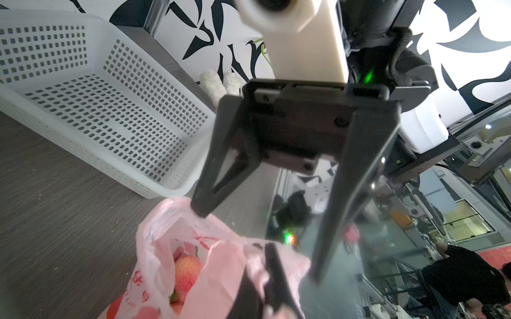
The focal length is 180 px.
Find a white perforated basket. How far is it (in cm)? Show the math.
Location: (86, 89)
Edges: (65, 149), (131, 40)
Size in the image = sqrt((131 - 65)^2 + (149 - 40)^2) = 127 px
True size ≈ 26.3 cm
Distance = focal length * true size / size in the image = 180 * 26.3 / 127 = 37.3 cm
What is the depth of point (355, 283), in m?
0.721
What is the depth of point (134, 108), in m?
0.441
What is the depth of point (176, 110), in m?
0.474
